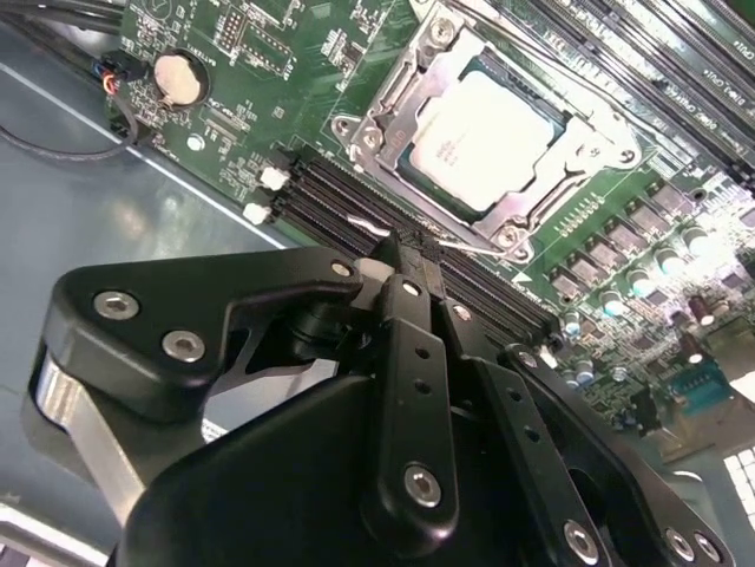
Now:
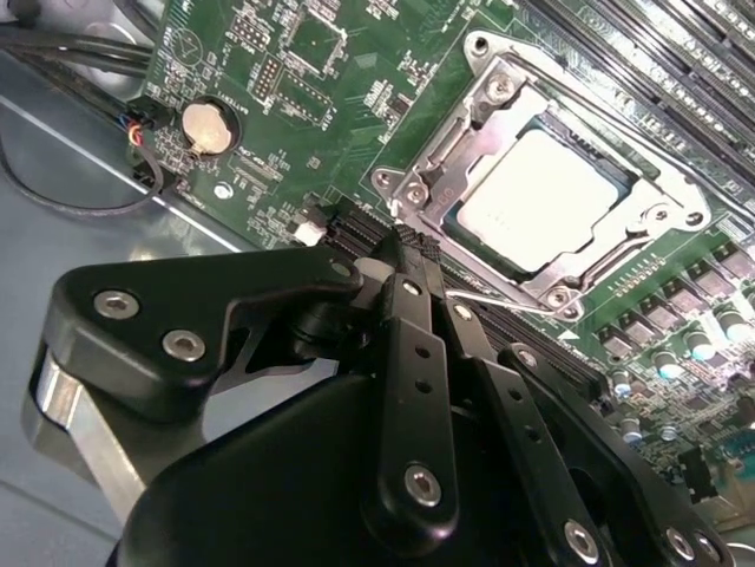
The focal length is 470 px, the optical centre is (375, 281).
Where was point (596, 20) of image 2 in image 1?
out of view
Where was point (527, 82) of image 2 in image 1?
[466, 24]
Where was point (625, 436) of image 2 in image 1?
[578, 376]
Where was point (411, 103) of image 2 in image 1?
[364, 51]
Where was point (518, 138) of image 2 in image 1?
[460, 80]
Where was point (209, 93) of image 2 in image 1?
[179, 46]
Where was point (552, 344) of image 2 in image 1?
[507, 287]
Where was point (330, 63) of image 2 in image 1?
[289, 13]
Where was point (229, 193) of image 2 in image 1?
[201, 144]
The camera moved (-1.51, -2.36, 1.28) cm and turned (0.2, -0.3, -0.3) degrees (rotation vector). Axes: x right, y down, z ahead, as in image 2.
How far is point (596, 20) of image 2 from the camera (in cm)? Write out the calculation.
In image 1: out of view, so can't triangulate
Depth ≈ 13.3 cm
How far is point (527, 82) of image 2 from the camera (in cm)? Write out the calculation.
In image 1: (466, 24)
Lens distortion: small
With the camera's turn undone = (466, 24) rotated by (-0.2, 0.3, 0.3) degrees = (470, 26)
Shift in x = 470 − 527 = -57 px
Pixels from centre = 470 − 375 = 95 px
Depth = (focal length × move right − pixels from centre × move ahead) ÷ shift = (470 × (-1.51) − 95 × 1.28) ÷ (-57) = (-709.7 − 121.6) ÷ (-57) = -831.3 ÷ (-57) = 14.6 cm
